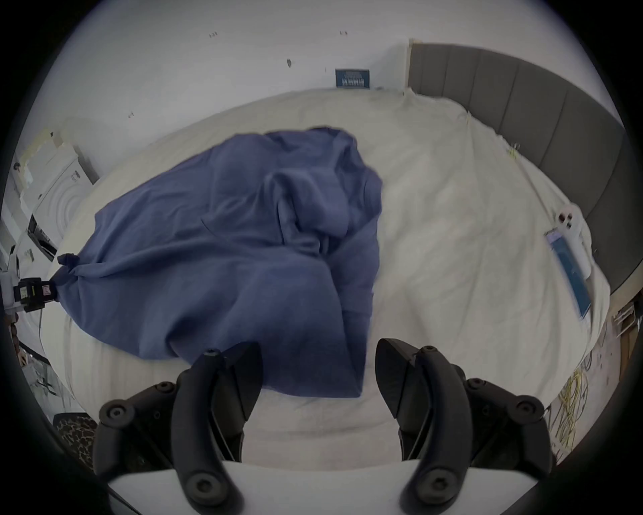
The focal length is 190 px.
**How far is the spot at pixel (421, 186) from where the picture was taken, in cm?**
20.3 cm

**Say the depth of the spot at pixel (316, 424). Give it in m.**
0.096 m

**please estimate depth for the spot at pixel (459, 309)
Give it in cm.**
12.8 cm

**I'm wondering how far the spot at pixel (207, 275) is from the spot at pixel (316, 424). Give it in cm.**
12.9 cm

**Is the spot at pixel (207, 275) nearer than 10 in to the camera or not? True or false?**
true

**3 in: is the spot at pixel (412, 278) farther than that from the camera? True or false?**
true

